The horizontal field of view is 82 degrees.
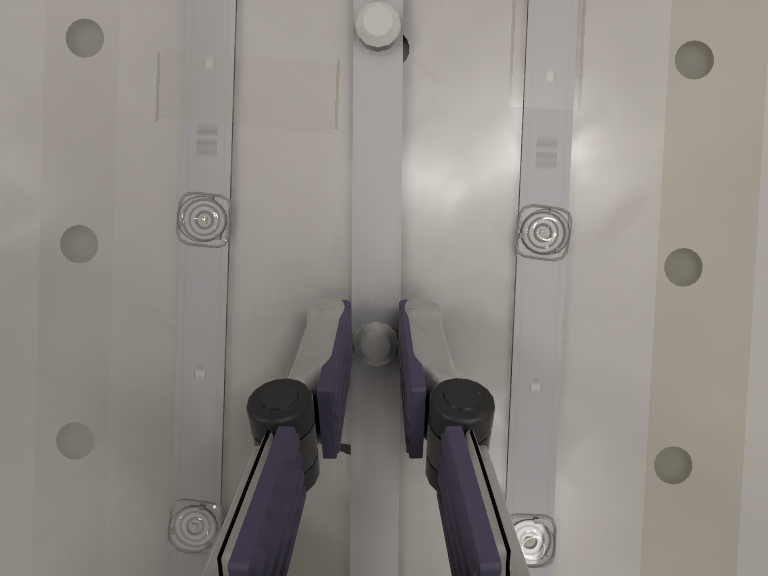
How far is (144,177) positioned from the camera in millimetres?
153

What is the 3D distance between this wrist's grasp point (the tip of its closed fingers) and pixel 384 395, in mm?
24

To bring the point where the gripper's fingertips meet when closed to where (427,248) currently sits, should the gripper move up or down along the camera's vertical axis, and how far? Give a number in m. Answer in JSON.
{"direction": "up", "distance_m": 0.035}

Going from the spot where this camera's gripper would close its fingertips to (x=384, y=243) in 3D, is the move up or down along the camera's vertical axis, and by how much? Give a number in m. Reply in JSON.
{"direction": "up", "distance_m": 0.037}

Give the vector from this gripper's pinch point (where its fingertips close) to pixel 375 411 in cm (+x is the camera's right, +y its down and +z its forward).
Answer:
(0.0, 2.2, 1.8)

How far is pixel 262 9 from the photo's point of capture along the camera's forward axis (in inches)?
5.99

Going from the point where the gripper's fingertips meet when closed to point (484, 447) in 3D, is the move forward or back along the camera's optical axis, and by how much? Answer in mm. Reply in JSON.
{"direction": "back", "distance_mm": 38}

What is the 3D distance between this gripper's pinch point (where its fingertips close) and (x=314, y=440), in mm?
37

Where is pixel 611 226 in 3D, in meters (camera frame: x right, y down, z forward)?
(0.080, -0.022, 0.153)

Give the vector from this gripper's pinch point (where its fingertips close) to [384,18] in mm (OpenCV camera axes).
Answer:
(3, -110, 10)

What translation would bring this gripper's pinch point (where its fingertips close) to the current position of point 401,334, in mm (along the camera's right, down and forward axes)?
(8, -7, -6)

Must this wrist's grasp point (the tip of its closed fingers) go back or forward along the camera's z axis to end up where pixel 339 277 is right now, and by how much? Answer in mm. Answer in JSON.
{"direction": "forward", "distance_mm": 19}

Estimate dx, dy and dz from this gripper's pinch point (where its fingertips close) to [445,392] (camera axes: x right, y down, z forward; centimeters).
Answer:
(1.7, 0.3, -3.4)

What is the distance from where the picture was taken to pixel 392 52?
150 millimetres

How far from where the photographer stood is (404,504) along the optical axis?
15.5 cm

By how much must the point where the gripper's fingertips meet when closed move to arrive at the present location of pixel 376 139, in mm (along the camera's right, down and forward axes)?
(0, -72, 16)

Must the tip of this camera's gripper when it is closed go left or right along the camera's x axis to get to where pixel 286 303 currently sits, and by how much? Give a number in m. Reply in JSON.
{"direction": "left", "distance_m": 0.031}

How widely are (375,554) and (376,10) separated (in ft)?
0.610
